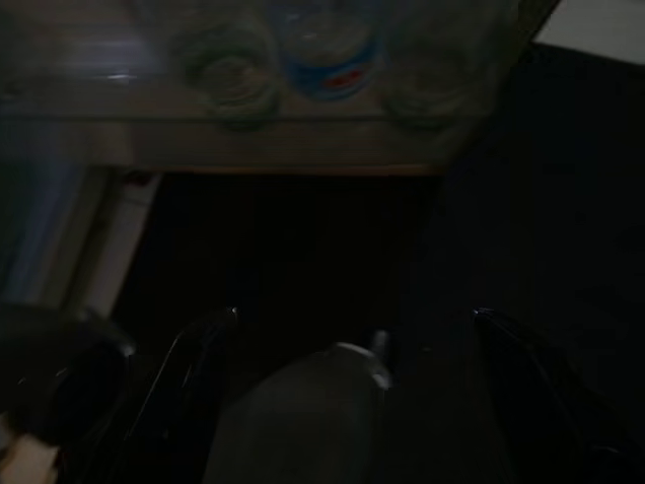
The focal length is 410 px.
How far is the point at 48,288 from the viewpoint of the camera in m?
0.64

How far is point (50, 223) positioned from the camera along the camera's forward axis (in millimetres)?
617

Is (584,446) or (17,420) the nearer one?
(584,446)

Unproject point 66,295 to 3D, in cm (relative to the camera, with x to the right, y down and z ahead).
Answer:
(-41.9, 8.8, 67.2)

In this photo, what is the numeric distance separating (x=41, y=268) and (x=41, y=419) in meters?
0.40

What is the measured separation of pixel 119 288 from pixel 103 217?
12.6cm

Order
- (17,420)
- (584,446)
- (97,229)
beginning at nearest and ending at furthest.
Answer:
(584,446) < (17,420) < (97,229)

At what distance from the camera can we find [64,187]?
2.048 ft

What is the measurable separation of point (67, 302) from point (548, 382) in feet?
2.50

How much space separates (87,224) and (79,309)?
0.14 metres

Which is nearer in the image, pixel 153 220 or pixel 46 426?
pixel 46 426

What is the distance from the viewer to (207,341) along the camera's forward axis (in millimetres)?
86

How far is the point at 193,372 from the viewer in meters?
0.08

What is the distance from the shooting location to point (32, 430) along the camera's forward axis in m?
0.30

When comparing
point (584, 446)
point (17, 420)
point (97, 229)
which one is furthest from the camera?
point (97, 229)

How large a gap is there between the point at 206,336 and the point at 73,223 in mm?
676

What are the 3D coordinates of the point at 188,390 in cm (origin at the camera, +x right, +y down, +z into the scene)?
(-2.4, 2.7, 7.4)

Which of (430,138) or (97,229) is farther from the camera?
(97,229)

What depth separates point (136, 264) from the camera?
0.70m

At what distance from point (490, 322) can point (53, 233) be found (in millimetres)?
692

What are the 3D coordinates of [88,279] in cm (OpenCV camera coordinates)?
(-39.3, 6.3, 69.0)

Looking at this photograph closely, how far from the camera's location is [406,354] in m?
0.63

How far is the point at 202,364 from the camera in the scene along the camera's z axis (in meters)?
0.08
